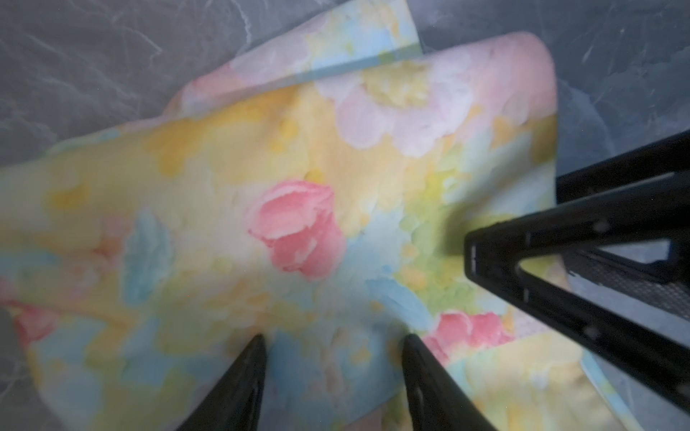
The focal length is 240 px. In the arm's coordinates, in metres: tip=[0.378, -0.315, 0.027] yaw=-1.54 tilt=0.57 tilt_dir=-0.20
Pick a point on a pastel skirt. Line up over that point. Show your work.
Pastel skirt: at (298, 224)
Where the gripper would land: (337, 348)
Gap right in the picture ≈ -0.016 m
Gap up in the picture ≈ 0.045 m
Picture right, in the arm's axes = (cos(yaw), sin(yaw)) = (cos(-1.54), sin(-1.54)) = (0.031, -1.000)
Picture up, in the arm's axes = (-sin(yaw), cos(yaw)) = (1.000, 0.031)
Move = gap right * picture right + gap up * picture up = -0.016 * (0.031, -1.000) + 0.045 * (1.000, 0.031) = (0.045, 0.017) m
Goal = tip + move = (0.378, -0.315) + (0.045, 0.017) = (0.423, -0.298) m
Length of the move = sqrt(0.045^2 + 0.017^2) = 0.048 m
Lined up already (within 0.02 m)? 0.048 >= 0.02, so no
